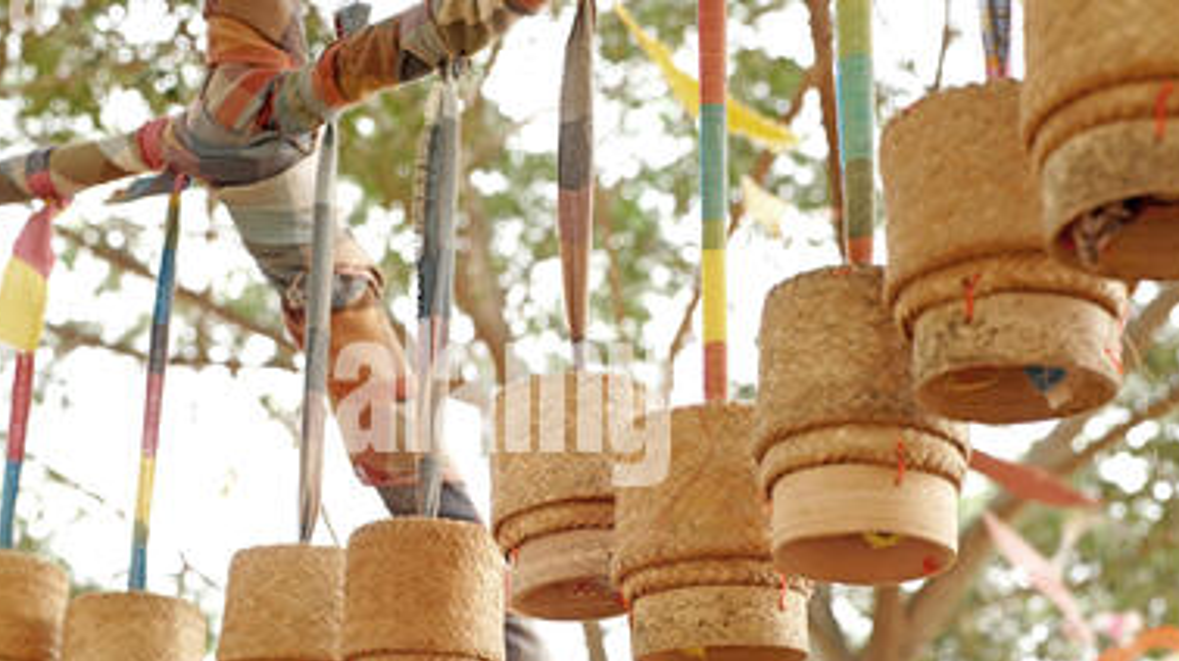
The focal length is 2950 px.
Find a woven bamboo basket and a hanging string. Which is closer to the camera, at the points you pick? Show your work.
Woven bamboo basket: pixel (987, 269), depth ~ 149.2 cm
Hanging string: pixel (435, 272), depth ~ 185.4 cm
Comparison: 149.2 < 185.4
Closer: woven bamboo basket
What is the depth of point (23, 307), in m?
2.31
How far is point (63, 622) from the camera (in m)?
2.20
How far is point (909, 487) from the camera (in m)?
1.57
